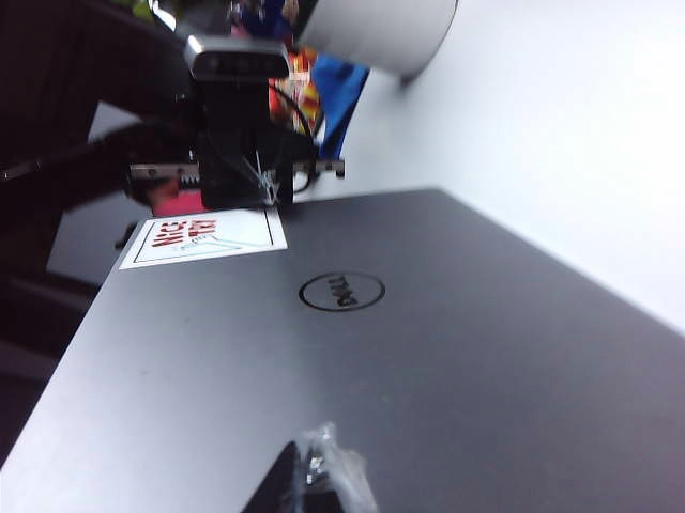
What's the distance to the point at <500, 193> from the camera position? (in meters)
0.323 meters or so.
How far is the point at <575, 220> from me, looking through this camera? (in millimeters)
Around 262 millimeters.
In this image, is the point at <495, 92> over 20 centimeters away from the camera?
yes
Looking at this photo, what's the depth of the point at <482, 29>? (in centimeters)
Its depth is about 38.9 centimeters.
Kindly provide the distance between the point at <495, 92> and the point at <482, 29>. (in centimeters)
Approximately 7.0 centimeters.
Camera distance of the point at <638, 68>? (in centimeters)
Looks like 24.8 centimeters.
